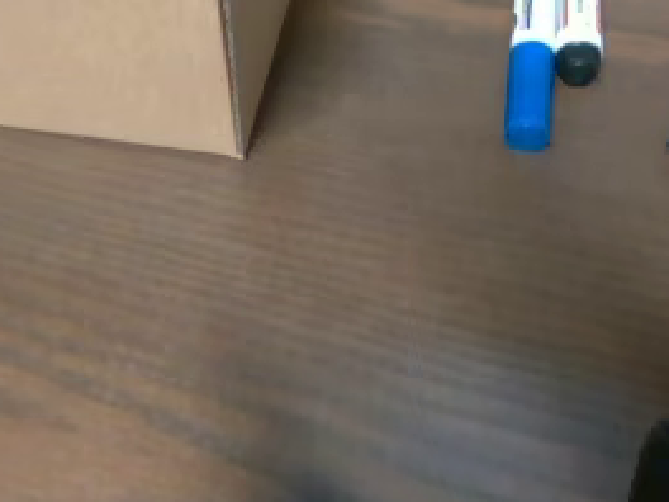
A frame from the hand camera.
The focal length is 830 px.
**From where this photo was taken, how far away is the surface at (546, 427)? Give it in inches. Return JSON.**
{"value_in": 8.9}

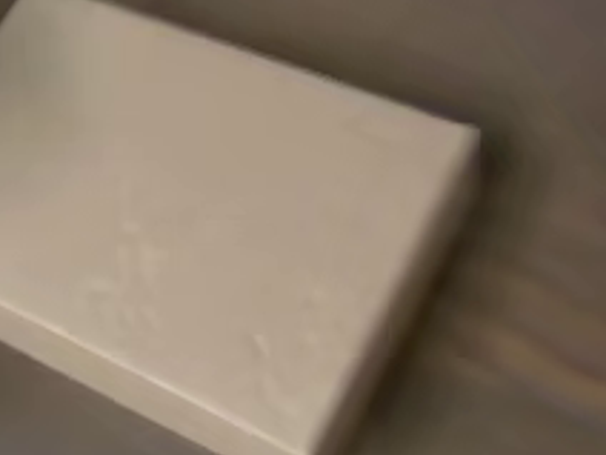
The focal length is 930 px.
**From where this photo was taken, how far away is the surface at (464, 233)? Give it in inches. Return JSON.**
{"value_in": 17.8}

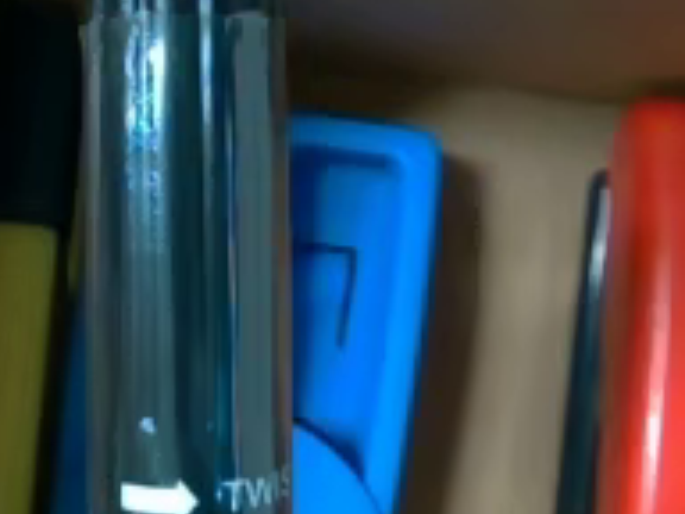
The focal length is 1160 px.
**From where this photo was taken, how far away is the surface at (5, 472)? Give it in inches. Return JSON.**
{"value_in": 6.5}

